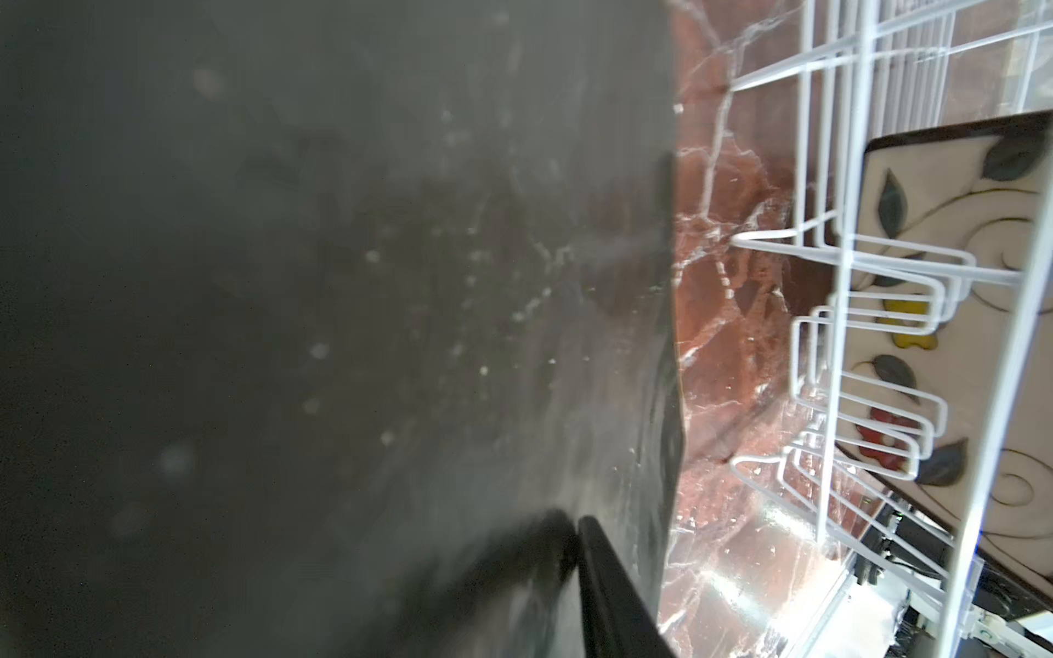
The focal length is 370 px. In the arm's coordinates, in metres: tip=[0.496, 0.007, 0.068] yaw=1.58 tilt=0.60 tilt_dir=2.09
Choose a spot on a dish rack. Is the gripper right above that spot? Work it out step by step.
Dish rack: at (905, 83)
Where the gripper would land: (443, 443)
Gap right in the image ≈ 0.401 m
Gap up in the image ≈ 0.196 m
Image right, in the arm's axes = (cos(yaw), sin(yaw)) = (cos(1.58), sin(1.58)) = (-0.009, 1.000)
Image up, in the arm's axes = (-sin(yaw), cos(yaw)) = (-1.000, -0.009)
Move = gap right × image right + gap up × image up = 0.401 × (-0.009, 1.000) + 0.196 × (-1.000, -0.009) = (-0.200, 0.399) m
Target = tip + move = (0.496, 0.007) + (-0.200, 0.399) = (0.296, 0.406) m
Length of the move = √((-0.200)² + 0.399²) = 0.446 m
Lined up (within 0.02 m)? 0.446 ≥ 0.02, so no
